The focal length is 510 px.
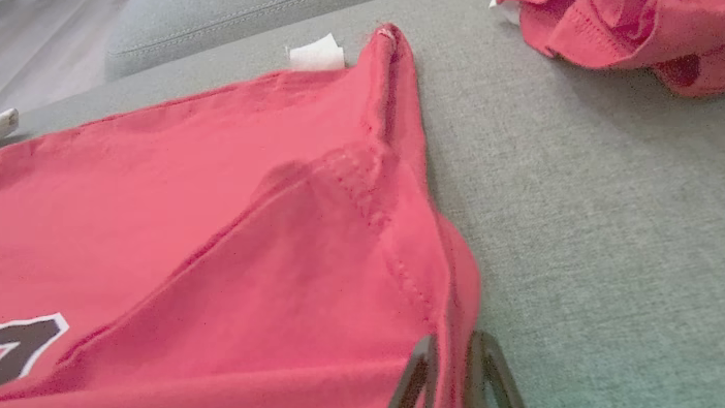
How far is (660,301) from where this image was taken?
127 mm

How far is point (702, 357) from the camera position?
11.3 centimetres

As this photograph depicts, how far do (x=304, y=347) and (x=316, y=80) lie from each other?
167mm

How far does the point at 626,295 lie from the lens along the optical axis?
13.2 cm

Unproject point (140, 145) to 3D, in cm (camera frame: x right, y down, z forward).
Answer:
(-10.3, -2.6, 26.9)

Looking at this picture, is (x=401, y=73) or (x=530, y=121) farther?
(x=401, y=73)

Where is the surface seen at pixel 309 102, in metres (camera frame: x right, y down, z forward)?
(-0.023, -0.045, 0.254)

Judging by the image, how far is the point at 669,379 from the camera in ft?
0.366

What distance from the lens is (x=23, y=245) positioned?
235 mm

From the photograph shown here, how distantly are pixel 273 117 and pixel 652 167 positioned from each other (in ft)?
0.537

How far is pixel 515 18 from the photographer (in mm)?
267

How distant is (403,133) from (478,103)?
0.131 ft

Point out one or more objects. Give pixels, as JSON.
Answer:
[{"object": "garment", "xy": [149, 308]}]

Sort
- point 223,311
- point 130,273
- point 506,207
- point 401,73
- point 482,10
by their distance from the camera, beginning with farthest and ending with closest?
point 482,10 → point 401,73 → point 130,273 → point 506,207 → point 223,311

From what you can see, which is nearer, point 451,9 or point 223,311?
point 223,311

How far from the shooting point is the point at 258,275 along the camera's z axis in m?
0.139

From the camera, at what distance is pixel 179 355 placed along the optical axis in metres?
0.140

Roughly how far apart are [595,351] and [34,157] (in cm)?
28.3
